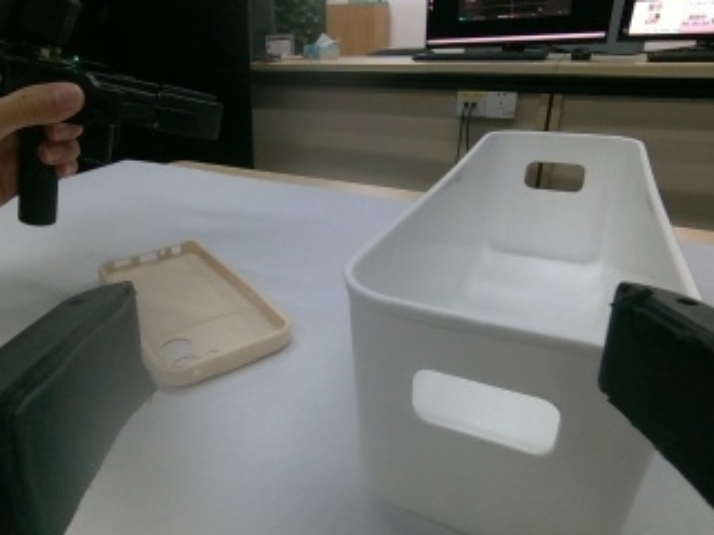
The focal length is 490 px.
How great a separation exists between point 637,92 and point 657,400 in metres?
1.126

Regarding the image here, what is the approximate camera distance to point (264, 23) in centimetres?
211.1

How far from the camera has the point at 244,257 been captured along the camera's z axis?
39.4cm

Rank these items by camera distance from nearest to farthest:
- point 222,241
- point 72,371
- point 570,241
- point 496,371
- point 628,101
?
point 72,371
point 496,371
point 570,241
point 222,241
point 628,101

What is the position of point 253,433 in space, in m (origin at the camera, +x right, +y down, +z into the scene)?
(-0.048, 0.077, 0.222)

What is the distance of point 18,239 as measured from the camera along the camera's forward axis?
43.4 cm

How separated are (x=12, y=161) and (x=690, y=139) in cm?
151.7

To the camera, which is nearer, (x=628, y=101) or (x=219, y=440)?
(x=219, y=440)

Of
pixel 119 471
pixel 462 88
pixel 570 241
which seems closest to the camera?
pixel 119 471

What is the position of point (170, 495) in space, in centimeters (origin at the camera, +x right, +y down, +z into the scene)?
(-7.6, 9.3, 19.1)

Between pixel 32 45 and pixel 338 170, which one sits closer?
pixel 32 45

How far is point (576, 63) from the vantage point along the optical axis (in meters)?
1.379

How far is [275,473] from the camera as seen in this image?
20.2 cm

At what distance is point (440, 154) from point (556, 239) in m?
1.262

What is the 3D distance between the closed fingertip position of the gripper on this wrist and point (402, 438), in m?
0.072

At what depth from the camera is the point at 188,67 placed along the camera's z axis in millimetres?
1455

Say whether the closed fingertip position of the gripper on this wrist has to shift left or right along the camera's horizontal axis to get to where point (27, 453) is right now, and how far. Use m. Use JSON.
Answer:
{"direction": "left", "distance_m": 0.040}

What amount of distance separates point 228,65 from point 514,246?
1.276m

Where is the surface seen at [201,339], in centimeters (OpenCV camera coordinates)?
(-9.3, 4.4, 28.6)

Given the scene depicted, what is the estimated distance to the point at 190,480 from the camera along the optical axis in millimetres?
198

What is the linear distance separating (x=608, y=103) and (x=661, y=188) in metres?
0.279

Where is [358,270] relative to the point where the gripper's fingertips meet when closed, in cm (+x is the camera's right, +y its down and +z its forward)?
(-0.1, -0.5, 4.9)

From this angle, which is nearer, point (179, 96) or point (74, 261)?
point (179, 96)

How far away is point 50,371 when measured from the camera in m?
0.060

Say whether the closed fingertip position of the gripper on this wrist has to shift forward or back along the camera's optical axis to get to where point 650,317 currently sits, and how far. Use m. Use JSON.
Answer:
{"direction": "back", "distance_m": 0.031}

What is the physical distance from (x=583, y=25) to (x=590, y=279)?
1544 mm

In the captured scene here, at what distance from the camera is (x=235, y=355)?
0.861 ft
